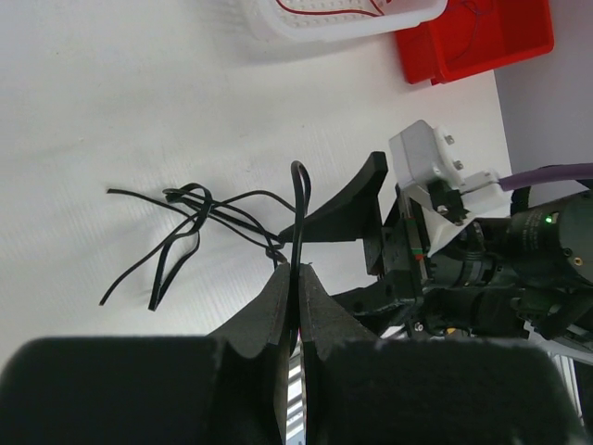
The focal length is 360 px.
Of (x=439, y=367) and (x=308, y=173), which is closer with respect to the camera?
(x=439, y=367)

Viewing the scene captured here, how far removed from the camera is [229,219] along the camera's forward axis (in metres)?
0.44

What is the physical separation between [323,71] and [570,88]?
0.47 m

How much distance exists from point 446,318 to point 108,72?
57.4cm

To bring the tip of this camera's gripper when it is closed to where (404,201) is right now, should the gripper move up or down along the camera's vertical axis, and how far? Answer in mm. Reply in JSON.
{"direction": "up", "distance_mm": 36}

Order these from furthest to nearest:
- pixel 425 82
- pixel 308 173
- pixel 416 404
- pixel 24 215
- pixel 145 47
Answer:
pixel 425 82 → pixel 308 173 → pixel 145 47 → pixel 24 215 → pixel 416 404

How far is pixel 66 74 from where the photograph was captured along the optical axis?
1.161 ft

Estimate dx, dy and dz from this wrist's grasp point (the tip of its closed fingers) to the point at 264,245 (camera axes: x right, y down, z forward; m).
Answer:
(-0.041, 0.004, 0.311)

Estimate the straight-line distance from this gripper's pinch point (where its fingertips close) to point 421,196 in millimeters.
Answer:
97

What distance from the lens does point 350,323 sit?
85 millimetres

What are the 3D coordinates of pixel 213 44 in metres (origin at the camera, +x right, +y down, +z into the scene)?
(-0.099, -0.214, 0.420)

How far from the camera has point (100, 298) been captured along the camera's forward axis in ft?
1.23

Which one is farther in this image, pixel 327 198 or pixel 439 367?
pixel 327 198

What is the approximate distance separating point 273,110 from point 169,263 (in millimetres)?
226

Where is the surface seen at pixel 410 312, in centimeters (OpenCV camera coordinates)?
(7.3, 5.6, 23.9)

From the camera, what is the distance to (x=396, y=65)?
1.800 feet

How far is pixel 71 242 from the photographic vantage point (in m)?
0.36

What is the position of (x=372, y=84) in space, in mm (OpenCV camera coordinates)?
(107, -210, 530)

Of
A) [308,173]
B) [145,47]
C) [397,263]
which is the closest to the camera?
[397,263]

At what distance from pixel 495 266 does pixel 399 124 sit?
0.34 m

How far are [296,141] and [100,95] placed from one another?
22.9 cm

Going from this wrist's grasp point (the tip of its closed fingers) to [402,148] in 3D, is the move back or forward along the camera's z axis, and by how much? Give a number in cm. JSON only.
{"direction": "forward", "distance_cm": 6.6}

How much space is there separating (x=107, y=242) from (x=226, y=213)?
0.430ft

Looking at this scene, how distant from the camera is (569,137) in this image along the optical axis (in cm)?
65.6

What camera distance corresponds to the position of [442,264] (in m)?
0.26

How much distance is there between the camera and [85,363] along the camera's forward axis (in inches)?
1.27

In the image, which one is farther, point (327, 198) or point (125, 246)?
point (327, 198)
